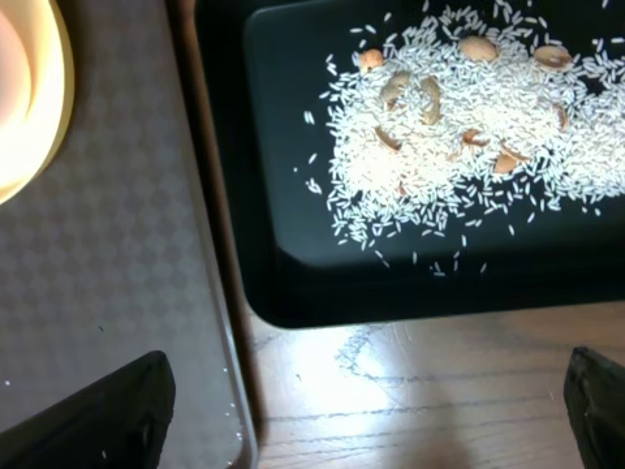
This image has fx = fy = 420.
**How far away from the viewer does the black tray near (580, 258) sit? Measure in centimeters.**
roughly 25.4 centimeters

**is the black tray more right than the gripper fingers
Answer yes or no.**
yes

